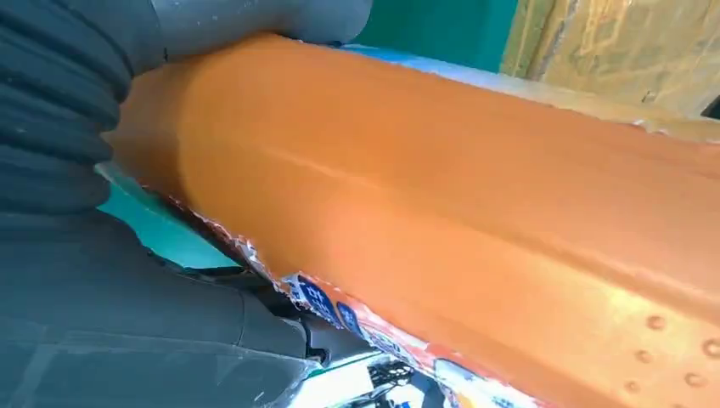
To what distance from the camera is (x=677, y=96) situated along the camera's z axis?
0.381 m

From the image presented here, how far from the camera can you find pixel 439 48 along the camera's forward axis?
10.25 inches

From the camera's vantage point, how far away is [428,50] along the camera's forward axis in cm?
25.9

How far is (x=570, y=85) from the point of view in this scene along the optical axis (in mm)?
323
